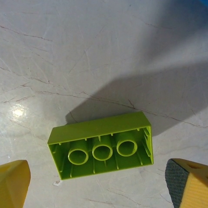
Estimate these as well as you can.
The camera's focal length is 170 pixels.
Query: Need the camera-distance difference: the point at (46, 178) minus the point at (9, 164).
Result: Roughly 6.2 cm
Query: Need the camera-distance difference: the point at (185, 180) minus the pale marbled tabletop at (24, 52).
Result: Roughly -2.4 cm
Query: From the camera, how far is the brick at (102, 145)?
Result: Roughly 10.7 cm
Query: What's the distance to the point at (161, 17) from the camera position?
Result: Roughly 10.0 cm
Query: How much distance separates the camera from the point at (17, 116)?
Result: Roughly 11.7 cm
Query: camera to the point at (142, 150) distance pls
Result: Roughly 11.9 cm
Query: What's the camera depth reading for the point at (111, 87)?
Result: Roughly 11.5 cm
